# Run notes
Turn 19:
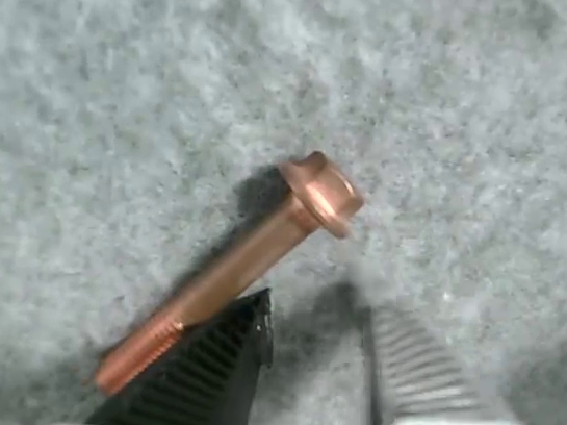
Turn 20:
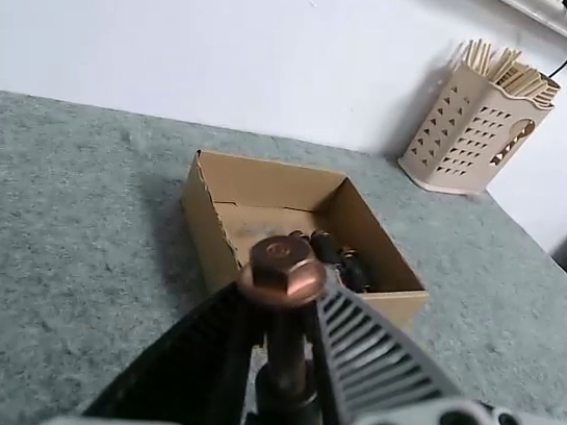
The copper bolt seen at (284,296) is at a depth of 113 mm.
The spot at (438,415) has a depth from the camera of 76 mm.
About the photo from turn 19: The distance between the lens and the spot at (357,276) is 120 mm.
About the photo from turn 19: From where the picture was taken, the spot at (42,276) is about 105 mm away.
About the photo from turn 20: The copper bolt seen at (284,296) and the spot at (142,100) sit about 406 mm from each other.
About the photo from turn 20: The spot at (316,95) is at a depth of 555 mm.
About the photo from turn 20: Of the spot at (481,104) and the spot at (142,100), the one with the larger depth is the spot at (481,104).
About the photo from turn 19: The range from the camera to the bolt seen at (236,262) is 105 mm.
